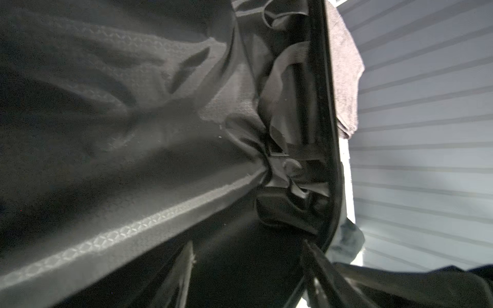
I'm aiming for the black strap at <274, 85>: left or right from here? right
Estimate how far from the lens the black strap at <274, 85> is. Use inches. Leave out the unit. 8
